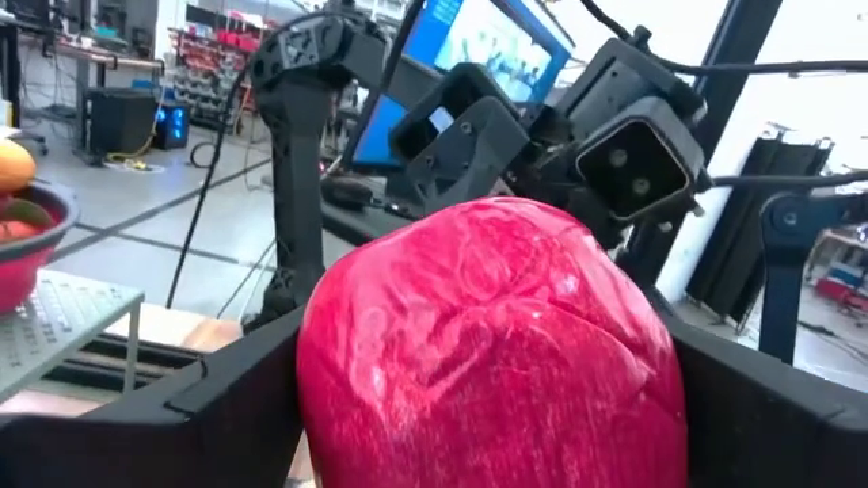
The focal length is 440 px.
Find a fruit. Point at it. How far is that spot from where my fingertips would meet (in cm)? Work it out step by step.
Where the fingertips would meet: pixel (478, 324), depth ≈ 11.0 cm
Fruit: pixel (16, 160), depth ≈ 37.5 cm
Ahead = object depth - fingertip depth = 37.5 - 11.0 = 26.5 cm
Right of the fingertips ≈ -37.3 cm
Down from the fingertips ≈ -9.4 cm
Total distance = √(ahead² + right² + down²) = √(26.5² + (-37.3)² + (-9.4)²) = 46.7 cm
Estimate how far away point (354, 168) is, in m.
0.779
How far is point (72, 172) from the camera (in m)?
3.272
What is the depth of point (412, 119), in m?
0.218
